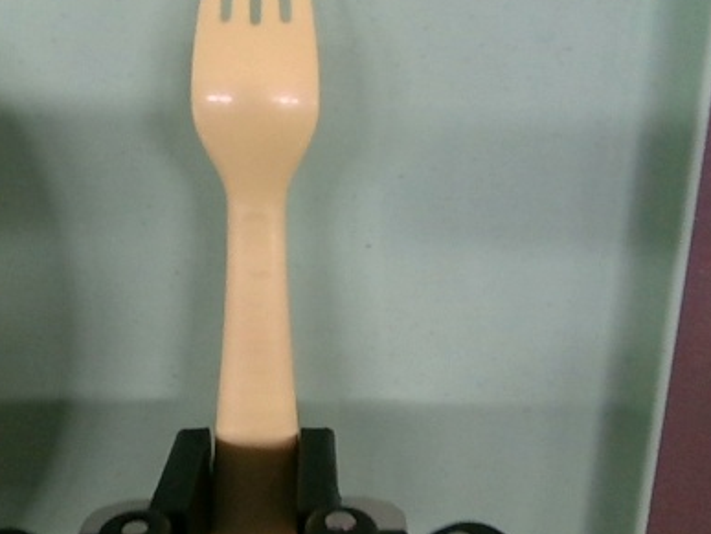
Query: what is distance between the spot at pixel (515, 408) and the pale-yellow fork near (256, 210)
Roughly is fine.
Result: Best guess: 8 centimeters.
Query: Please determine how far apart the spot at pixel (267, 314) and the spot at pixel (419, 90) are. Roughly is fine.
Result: That's roughly 6 centimeters.
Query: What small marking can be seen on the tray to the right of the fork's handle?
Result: A tiny dark speck
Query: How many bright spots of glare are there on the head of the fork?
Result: There are two bright spots of glare.
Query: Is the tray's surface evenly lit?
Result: No, there are soft, darker shadows across parts of it.
